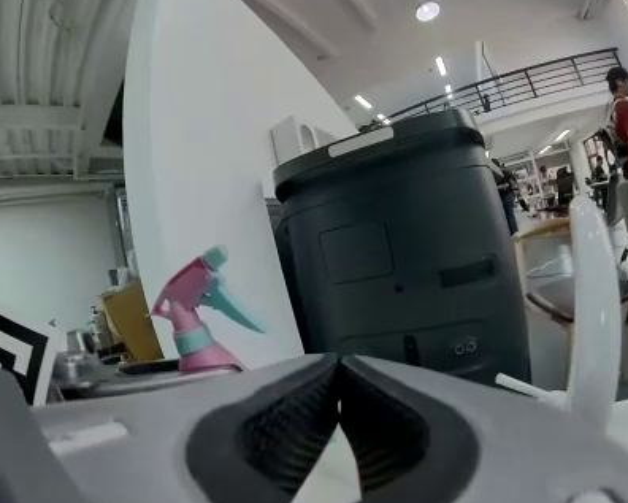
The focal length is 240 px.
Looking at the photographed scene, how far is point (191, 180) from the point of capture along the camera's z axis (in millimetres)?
404

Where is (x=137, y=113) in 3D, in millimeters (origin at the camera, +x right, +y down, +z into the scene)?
(-364, -273, 387)

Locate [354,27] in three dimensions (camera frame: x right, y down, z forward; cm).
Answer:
(83.9, -511.8, 416.9)

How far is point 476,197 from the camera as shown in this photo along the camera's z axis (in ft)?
1.357

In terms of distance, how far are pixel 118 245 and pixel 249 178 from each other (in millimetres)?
2046

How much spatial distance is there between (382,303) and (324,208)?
248mm

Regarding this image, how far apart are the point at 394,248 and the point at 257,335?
330 millimetres

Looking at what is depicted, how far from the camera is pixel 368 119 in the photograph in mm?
5773

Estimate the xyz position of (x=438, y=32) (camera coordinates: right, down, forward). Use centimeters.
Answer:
(266.0, -481.5, 366.9)

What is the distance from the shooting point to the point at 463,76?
4379 mm

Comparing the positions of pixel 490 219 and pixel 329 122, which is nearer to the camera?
pixel 490 219

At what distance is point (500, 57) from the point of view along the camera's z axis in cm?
350.1

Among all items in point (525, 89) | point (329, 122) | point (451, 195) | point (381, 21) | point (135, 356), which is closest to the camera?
point (451, 195)

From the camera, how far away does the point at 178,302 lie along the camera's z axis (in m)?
0.186

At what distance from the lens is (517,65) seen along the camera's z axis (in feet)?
10.942

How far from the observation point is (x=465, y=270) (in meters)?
0.428

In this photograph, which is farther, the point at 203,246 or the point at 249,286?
the point at 249,286

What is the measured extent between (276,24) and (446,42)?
381.3 cm

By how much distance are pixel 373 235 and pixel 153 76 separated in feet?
1.777

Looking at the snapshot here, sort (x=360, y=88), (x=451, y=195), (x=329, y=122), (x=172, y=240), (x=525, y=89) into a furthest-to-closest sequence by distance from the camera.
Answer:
(x=360, y=88)
(x=525, y=89)
(x=329, y=122)
(x=451, y=195)
(x=172, y=240)

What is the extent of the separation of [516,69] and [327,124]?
5024 millimetres

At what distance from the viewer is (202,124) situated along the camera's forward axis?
0.430 m

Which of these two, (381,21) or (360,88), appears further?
(360,88)
